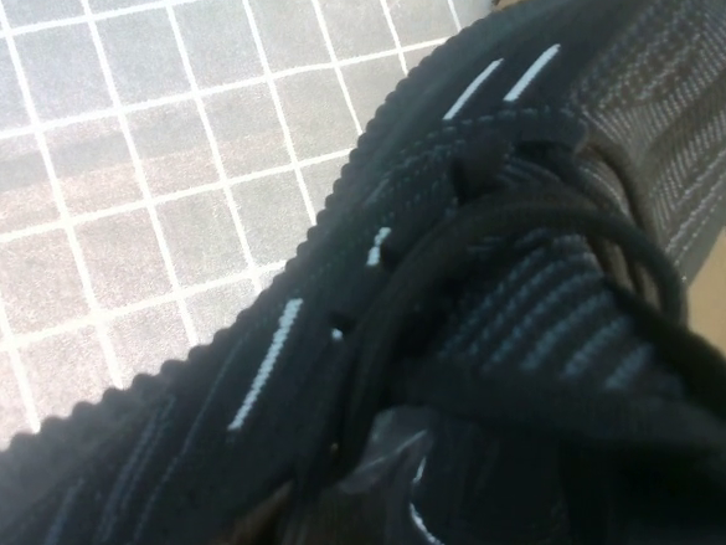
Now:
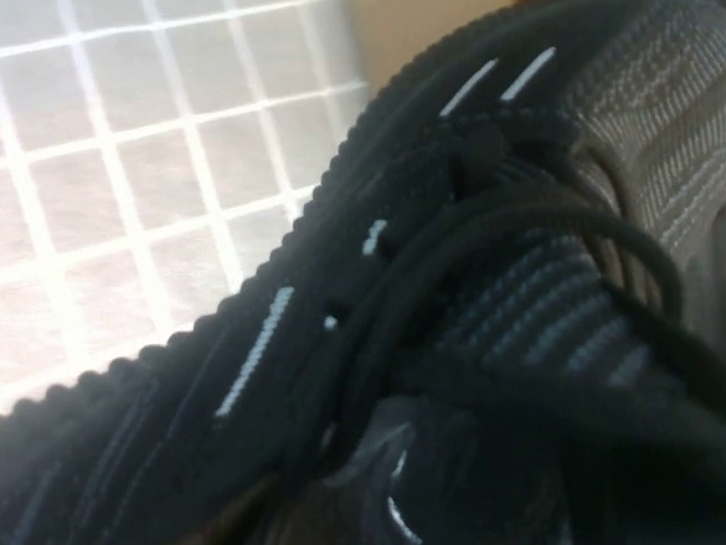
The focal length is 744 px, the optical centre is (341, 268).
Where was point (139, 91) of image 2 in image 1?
[325, 121]
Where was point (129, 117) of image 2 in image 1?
[317, 144]
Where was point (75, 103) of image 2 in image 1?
[272, 133]
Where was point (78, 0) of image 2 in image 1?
[276, 42]
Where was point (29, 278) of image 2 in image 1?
[234, 286]
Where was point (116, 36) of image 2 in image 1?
[306, 73]
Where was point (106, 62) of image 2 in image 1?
[298, 96]
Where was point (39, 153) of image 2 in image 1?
[243, 177]
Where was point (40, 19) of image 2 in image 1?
[245, 60]
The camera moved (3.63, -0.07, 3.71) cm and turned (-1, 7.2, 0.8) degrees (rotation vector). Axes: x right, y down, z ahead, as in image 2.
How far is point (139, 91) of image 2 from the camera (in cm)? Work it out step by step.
Same point in image 1: (325, 121)
Lens distortion: small
Corrected for the turn = (325, 121) rotated by (1, -7.2, -0.8) degrees = (228, 107)
Disparity in x = 228 − 139 = 89 px
Pixels from centre = 228 − 341 = -113 px
Depth = (focal length × move right − pixels from centre × move ahead) / disparity = (744 × 3.63 − (-113) × 3.71) / 89 = (2700.72 − (-419.23)) / 89 = 3119.95 / 89 = 35.1 cm
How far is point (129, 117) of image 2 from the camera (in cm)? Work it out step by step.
Same point in image 1: (317, 144)
Lens distortion: small
Corrected for the turn = (317, 144) rotated by (1, -7.2, -0.8) degrees = (220, 130)
Disparity in x = 220 − 129 = 91 px
Pixels from centre = 220 − 341 = -121 px
Depth = (focal length × move right − pixels from centre × move ahead) / disparity = (744 × 3.63 − (-121) × 3.71) / 91 = (2700.72 − (-448.91)) / 91 = 3149.63 / 91 = 34.6 cm
